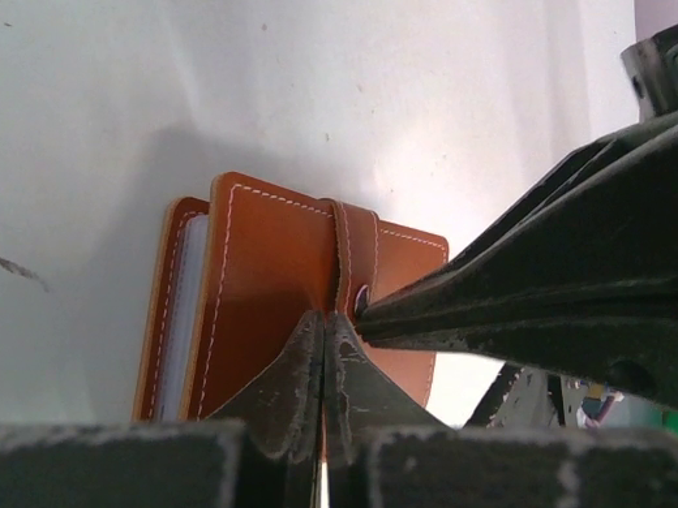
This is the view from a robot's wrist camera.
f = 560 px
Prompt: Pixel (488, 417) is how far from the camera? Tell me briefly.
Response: In camera coordinates, pixel (488, 417) has a depth of 0.302m.

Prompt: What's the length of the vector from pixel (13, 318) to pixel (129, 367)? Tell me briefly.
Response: A straight line from pixel (13, 318) to pixel (129, 367) would be 0.030m long.

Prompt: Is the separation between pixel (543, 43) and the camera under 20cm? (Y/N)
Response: N

